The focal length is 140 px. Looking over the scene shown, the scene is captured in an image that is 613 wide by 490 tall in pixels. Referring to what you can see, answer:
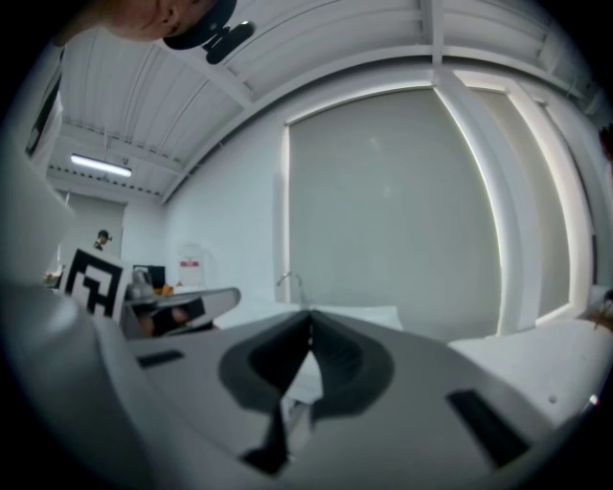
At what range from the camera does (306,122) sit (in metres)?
1.205

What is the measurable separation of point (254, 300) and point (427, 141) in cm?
177.6

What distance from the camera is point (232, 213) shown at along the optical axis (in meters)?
1.286

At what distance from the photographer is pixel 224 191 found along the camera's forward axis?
140.8cm

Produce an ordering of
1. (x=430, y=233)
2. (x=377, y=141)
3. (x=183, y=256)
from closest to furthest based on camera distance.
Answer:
(x=430, y=233), (x=377, y=141), (x=183, y=256)

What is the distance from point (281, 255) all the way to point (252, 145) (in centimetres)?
118.7

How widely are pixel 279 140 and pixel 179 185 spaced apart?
9.562 ft

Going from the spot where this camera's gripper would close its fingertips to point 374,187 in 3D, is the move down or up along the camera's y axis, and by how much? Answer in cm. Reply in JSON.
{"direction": "up", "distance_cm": 42.6}

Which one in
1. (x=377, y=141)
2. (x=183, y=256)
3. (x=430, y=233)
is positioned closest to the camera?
(x=430, y=233)

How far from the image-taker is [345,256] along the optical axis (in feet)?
3.103

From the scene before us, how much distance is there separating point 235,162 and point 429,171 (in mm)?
1805

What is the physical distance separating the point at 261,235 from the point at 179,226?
2211mm

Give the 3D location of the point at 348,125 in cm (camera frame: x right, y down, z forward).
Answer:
(33.3, -98.7, 100.7)

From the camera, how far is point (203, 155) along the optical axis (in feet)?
5.630

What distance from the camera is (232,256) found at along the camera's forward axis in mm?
1222

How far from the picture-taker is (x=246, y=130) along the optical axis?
1404 millimetres

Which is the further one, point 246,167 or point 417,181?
point 246,167

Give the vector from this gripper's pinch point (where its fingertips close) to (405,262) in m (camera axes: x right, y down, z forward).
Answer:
(0.590, 0.072, 0.666)

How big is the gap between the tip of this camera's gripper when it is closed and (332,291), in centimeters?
91.8

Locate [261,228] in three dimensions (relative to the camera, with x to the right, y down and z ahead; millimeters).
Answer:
(-361, -107, 1079)

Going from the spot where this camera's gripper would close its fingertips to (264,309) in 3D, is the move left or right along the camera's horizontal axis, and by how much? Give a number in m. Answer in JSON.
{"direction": "left", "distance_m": 0.275}

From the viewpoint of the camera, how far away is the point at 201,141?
1.611 m

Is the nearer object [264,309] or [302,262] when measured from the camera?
[264,309]

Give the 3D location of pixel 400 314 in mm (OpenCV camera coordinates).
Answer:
(568, 448, 750)

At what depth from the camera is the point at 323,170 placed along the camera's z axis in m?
1.076

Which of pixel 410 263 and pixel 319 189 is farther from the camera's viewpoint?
pixel 319 189

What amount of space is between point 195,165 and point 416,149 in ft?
9.823
